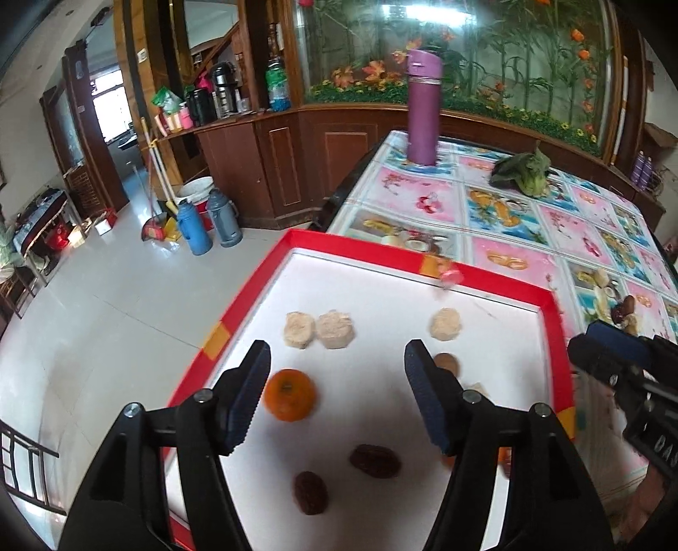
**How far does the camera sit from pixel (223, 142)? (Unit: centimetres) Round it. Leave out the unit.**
121

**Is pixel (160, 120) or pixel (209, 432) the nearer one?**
pixel (209, 432)

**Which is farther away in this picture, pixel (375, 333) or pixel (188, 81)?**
pixel (188, 81)

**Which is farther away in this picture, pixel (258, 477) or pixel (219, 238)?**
pixel (219, 238)

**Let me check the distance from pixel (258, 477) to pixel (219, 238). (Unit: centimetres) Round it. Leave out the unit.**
158

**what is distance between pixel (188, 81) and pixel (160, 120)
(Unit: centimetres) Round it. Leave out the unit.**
40

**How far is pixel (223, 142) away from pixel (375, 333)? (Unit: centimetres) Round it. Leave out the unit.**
145

